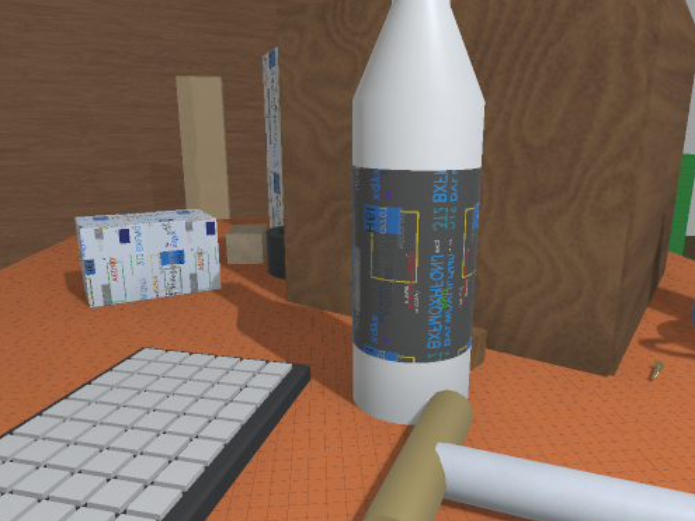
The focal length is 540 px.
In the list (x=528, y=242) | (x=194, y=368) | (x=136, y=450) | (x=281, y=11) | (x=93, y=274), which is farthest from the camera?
(x=93, y=274)

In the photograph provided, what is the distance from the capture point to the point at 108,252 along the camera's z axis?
0.53m

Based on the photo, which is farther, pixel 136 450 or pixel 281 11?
pixel 281 11

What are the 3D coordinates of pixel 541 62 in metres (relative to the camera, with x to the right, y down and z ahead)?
(0.131, -0.134, 0.361)

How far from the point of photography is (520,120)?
0.38 metres

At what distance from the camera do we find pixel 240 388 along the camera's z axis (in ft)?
1.11

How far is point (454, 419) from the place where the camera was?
280 mm

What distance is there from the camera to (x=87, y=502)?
23.5 cm

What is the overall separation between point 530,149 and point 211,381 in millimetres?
266

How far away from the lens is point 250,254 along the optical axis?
693 millimetres

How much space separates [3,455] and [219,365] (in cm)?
12.7

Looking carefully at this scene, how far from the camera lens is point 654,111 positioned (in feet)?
1.17

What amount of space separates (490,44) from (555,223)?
0.442 feet

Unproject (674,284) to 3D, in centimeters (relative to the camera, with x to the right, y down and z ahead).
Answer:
(37.2, 2.7, 59.6)

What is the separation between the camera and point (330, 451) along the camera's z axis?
296mm

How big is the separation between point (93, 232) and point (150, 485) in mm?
337

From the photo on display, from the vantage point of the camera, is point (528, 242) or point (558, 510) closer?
point (558, 510)
